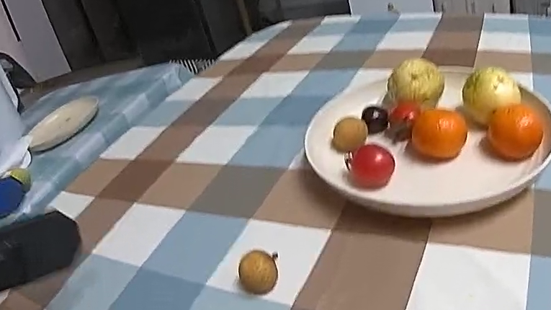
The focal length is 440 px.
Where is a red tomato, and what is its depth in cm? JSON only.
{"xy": [372, 165], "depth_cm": 30.1}
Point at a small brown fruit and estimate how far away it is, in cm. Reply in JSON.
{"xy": [260, 266], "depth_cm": 25.5}
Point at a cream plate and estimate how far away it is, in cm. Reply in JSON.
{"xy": [472, 182], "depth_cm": 29.9}
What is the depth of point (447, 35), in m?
0.531
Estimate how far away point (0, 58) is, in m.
1.410
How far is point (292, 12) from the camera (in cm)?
221.0
